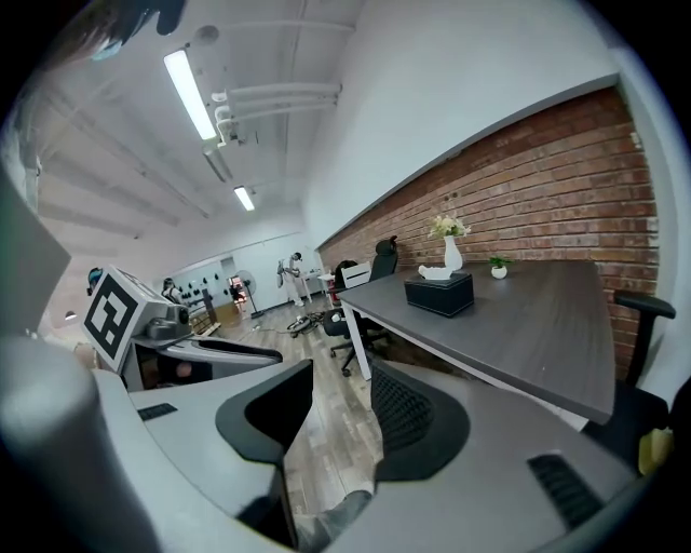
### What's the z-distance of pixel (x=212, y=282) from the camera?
164.7 in

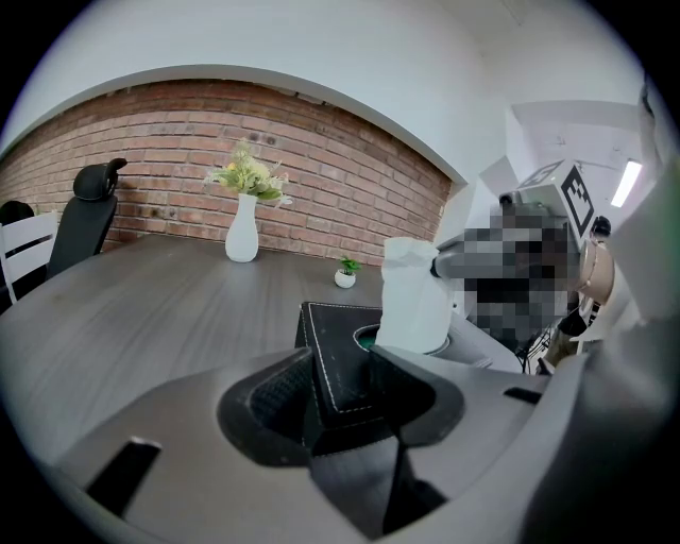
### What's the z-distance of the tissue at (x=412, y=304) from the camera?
4.8 in

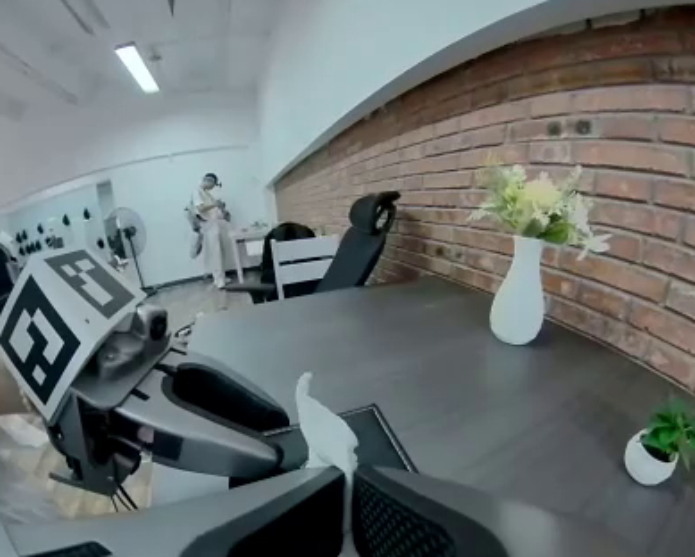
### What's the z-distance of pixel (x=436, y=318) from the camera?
23.7 in

